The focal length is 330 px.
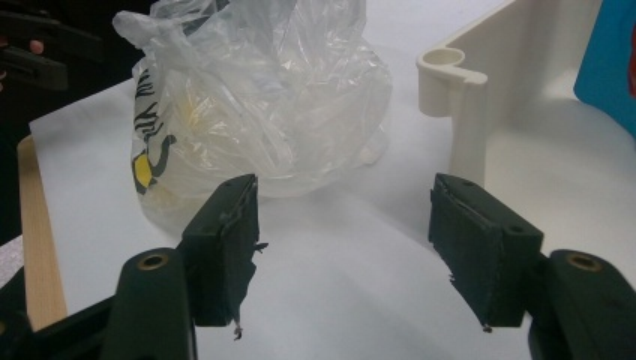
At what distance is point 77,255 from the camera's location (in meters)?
0.218

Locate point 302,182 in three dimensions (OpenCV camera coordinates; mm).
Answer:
(-9, 2, 202)

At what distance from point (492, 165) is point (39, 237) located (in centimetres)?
31.8

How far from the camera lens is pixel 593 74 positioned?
0.193m

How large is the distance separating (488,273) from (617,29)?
0.607 feet

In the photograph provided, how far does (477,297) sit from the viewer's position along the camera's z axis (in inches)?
2.98

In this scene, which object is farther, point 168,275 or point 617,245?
point 617,245

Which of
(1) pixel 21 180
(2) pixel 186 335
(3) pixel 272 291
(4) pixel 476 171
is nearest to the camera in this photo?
(2) pixel 186 335

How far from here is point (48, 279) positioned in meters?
0.208

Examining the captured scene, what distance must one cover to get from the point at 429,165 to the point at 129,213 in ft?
0.700

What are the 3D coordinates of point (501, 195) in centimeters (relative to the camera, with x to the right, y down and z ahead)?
(10.1, 0.9, 17.7)

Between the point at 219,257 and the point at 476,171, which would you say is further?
the point at 476,171

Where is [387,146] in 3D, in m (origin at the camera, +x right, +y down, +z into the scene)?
(0.049, -0.023, 0.230)

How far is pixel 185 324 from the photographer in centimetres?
5.2

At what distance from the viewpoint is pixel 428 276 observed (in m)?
0.156

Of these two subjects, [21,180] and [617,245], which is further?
[21,180]

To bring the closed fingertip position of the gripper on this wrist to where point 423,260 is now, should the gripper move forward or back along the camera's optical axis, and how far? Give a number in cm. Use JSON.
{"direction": "forward", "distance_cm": 5.0}

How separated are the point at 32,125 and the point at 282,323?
431mm

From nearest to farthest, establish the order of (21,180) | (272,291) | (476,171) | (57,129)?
(476,171) < (272,291) < (21,180) < (57,129)

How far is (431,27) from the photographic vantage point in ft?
1.174

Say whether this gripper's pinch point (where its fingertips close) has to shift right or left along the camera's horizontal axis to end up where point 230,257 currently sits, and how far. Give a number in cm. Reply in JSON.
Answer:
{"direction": "left", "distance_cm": 2.8}

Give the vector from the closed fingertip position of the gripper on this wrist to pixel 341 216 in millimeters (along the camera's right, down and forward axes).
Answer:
(5, 15, 81)

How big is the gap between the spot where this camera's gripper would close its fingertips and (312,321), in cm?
7.3

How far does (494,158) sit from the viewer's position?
19.7 centimetres

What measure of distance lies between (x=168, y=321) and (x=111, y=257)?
0.194m

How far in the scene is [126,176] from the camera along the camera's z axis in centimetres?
27.2

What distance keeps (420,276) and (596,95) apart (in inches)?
6.29
